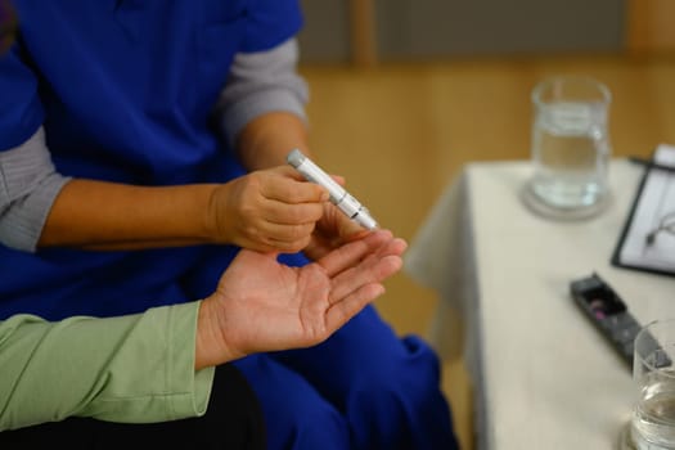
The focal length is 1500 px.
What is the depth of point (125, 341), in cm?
107.8
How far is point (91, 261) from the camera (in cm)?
123.7
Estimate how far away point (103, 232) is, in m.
1.203
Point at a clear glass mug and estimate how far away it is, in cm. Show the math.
Location: (570, 147)
Edges: (566, 217), (572, 76)
Size in the image = √((572 - 566)² + (217 - 76)²) = 141 px
Physical size ≈ 12.5 cm
Distance from the camera = focal length × physical size / size in the image = 1500 × 12.5 / 141 = 133.0 cm
